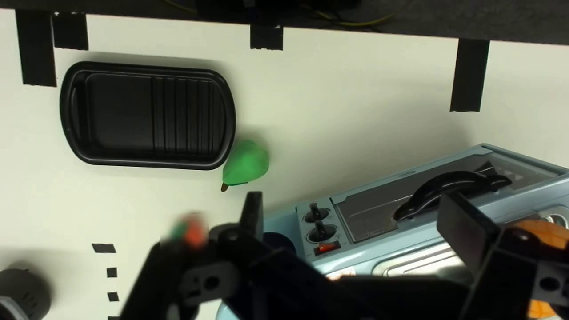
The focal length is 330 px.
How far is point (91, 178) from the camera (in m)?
0.542
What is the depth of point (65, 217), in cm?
55.7
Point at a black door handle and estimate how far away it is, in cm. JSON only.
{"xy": [449, 179], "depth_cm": 37.0}
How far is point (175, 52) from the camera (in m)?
0.499
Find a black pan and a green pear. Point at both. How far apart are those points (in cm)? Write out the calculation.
Black pan: at (120, 113), depth: about 51.0 cm
Green pear: at (246, 165), depth: about 48.8 cm
Offset across the image: about 21.5 cm
Depth offset = 51.0 - 48.8 = 2.2 cm
Straight-line distance = sqrt(offset across the image^2 + depth offset^2) = sqrt(21.5^2 + 2.2^2) = 21.6 cm
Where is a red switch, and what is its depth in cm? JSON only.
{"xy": [326, 247], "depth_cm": 38.0}
